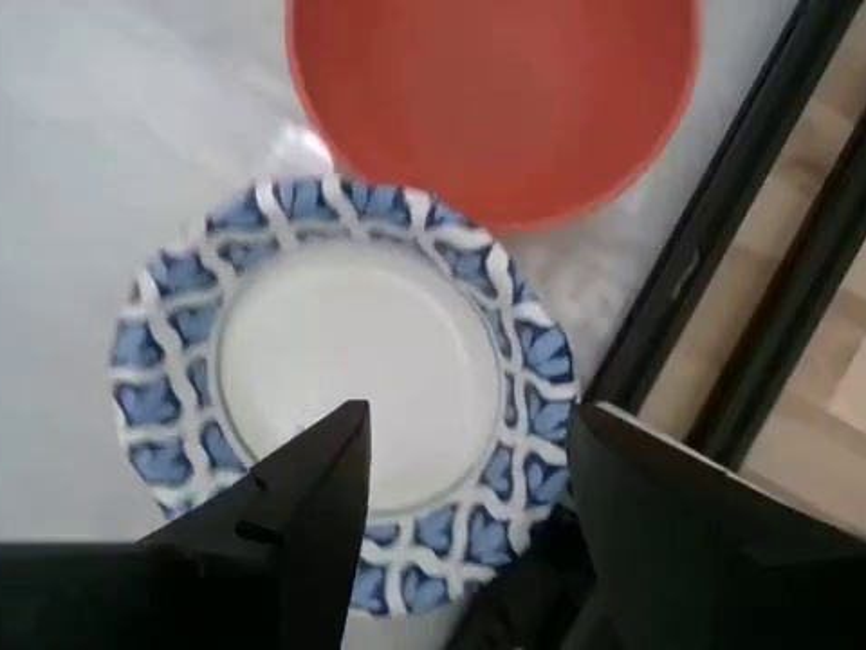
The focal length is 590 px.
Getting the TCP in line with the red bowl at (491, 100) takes 3 cm to the right and 6 cm up.
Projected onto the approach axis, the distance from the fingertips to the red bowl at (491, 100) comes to 20 cm.
